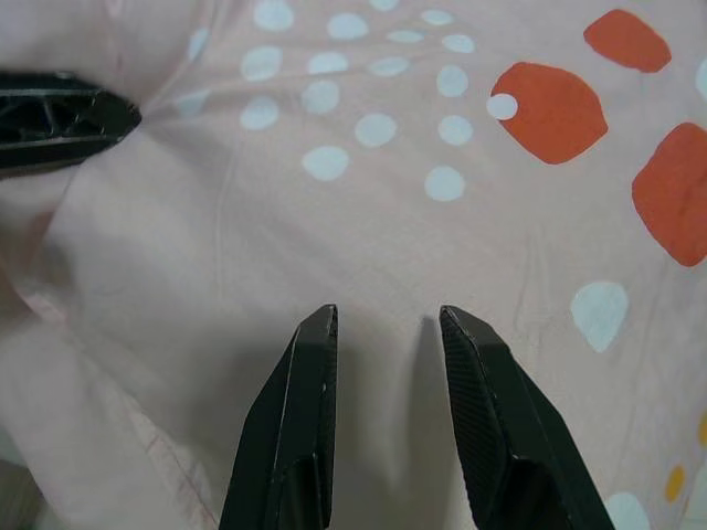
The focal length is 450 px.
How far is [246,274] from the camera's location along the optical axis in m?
0.13

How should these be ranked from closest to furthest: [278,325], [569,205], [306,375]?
1. [306,375]
2. [278,325]
3. [569,205]

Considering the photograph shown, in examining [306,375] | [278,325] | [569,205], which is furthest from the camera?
[569,205]

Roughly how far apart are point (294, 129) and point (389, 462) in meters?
0.11

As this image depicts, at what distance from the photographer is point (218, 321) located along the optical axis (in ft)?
0.42

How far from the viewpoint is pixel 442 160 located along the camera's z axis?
0.474 feet

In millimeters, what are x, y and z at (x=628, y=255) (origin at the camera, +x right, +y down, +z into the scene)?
(86, -3, 140)

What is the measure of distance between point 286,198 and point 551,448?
0.10 m

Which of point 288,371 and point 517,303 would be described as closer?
point 288,371

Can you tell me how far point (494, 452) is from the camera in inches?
2.86

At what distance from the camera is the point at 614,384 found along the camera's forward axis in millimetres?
127

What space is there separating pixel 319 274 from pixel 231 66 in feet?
0.27

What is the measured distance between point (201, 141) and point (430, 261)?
99 millimetres

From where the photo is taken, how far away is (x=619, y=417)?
12.5 centimetres

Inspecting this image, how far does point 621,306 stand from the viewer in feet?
0.44

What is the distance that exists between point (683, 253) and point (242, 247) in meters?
0.14

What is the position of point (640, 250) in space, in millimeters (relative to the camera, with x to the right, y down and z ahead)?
(91, -4, 141)

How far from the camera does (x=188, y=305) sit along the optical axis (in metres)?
0.13

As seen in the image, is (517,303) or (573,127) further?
(573,127)

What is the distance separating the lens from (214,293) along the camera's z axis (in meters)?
0.13

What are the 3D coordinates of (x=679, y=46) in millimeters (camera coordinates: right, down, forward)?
(124, -82, 169)

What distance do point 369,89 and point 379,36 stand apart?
27mm
